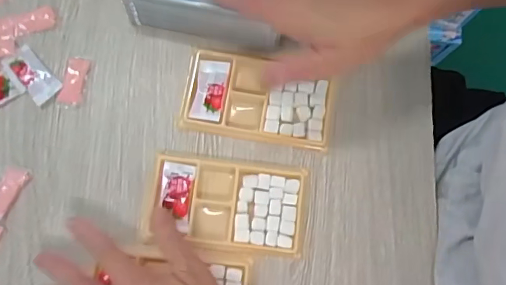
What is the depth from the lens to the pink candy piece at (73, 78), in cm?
41.4
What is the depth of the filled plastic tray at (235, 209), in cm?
39.6
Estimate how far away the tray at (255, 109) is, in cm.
41.5
